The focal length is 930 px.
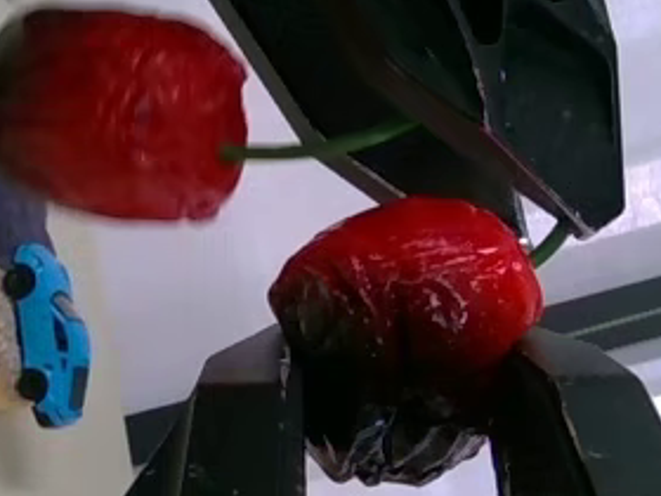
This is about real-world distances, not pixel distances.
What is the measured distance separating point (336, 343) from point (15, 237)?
0.510 m

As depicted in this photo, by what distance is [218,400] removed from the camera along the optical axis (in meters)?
0.078

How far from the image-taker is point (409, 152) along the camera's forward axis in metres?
0.124

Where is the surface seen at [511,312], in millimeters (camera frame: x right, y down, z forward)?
(17, 6, 88)

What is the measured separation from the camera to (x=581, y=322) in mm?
772

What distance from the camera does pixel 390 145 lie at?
0.123m

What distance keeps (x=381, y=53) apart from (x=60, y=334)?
416 millimetres

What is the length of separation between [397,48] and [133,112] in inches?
1.16

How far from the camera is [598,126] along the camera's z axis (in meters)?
0.101

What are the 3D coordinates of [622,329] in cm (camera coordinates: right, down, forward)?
(23.9, 6.7, 76.5)

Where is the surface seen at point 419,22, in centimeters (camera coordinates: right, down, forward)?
(0.9, -2.3, 9.5)

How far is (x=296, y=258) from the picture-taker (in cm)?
9.5

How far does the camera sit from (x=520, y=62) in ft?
0.319

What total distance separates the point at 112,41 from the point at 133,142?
1.1 centimetres

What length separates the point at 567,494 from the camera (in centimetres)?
6.9

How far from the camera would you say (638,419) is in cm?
7.4

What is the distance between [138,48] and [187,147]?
0.012 m
